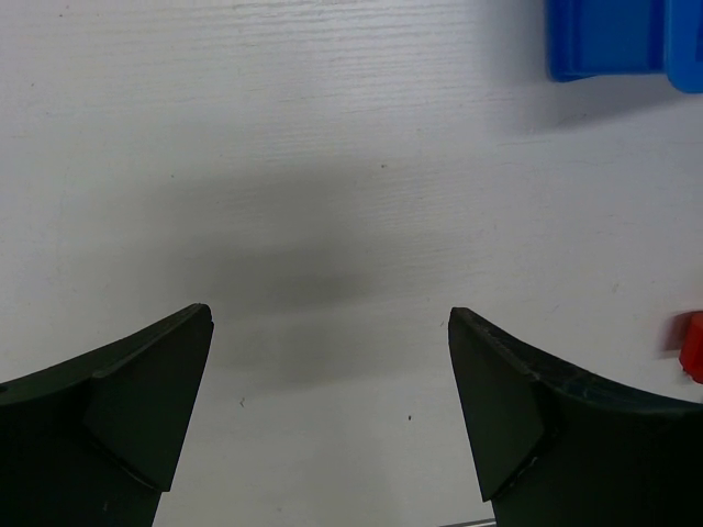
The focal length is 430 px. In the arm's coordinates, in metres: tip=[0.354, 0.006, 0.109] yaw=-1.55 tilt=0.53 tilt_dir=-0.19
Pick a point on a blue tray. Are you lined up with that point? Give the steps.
Blue tray: at (597, 37)
Where the gripper would land: (314, 235)
Offset right in the picture ≈ 0.127 m
Offset up in the picture ≈ 0.097 m
Picture right, in the arm's axes = (cos(yaw), sin(yaw)) = (cos(-1.55), sin(-1.55)) = (0.021, -1.000)
Picture up, in the arm's axes = (-sin(yaw), cos(yaw)) = (1.000, 0.021)
Move = offset right × picture right + offset up × picture up = 0.127 × (0.021, -1.000) + 0.097 × (1.000, 0.021) = (0.100, -0.125) m
Goal = tip + move = (0.354, 0.006) + (0.100, -0.125) = (0.454, -0.119) m
Distance to move = √(0.100² + (-0.125)²) = 0.160 m
Lined up (within 0.02 m)? 0.160 ≥ 0.02, so no
